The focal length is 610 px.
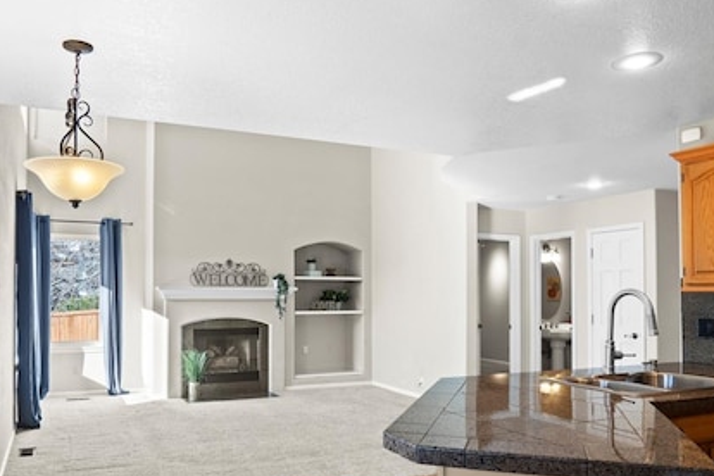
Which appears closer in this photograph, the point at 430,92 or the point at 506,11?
the point at 506,11

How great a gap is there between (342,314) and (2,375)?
534 cm

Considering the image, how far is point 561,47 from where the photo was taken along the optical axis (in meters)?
2.72

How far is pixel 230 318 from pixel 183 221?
145cm

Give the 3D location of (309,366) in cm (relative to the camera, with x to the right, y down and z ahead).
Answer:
(-71, 193, 890)

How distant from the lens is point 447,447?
157 centimetres

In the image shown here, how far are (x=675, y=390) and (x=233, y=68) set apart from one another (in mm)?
2470

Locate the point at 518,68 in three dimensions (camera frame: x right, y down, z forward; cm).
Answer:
(75, -79, 296)

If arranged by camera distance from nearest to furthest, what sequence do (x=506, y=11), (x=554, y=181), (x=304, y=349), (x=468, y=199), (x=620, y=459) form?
(x=620, y=459) → (x=506, y=11) → (x=554, y=181) → (x=468, y=199) → (x=304, y=349)

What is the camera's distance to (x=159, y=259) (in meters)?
7.93

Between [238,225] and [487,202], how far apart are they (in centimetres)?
341

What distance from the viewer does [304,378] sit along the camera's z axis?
340 inches

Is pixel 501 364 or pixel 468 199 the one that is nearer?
pixel 468 199

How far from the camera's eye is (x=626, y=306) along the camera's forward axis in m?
6.43

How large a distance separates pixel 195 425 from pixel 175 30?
461 centimetres

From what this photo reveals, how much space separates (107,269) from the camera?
7604 mm

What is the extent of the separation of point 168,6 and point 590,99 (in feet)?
7.59

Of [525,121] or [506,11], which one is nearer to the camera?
[506,11]

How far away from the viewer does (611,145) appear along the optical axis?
4.49m

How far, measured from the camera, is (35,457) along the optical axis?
4696 millimetres

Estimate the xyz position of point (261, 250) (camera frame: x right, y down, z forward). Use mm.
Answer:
(-1363, 192, 8523)

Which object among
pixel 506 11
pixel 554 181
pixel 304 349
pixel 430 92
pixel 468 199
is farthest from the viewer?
pixel 304 349

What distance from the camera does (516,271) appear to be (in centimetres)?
774
